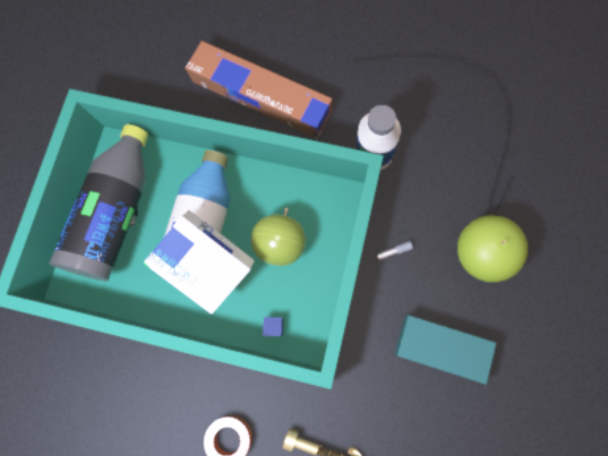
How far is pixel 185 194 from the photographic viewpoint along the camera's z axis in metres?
0.58

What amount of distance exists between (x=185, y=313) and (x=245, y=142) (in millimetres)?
218

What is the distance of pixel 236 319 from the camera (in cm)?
60.4

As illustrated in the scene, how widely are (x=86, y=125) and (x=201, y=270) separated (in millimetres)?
258

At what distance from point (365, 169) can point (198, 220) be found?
0.20 meters

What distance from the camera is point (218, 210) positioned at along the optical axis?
58.5 cm

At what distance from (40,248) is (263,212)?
0.863 feet

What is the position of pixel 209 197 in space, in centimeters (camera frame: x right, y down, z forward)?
(-10.9, -3.6, 57.8)

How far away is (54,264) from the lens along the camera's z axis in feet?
1.81

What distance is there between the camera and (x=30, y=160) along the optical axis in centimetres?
66.8

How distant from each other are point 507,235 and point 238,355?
31.8cm

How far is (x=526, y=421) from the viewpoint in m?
0.56

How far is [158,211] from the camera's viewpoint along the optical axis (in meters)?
0.64

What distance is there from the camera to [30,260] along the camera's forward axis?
58.3 cm

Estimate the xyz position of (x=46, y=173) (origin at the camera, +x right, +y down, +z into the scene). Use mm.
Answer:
(-295, -63, 582)

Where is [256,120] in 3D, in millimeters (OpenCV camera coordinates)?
(-63, -142, 660)

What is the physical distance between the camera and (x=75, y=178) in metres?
0.63

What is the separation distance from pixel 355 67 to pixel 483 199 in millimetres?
243
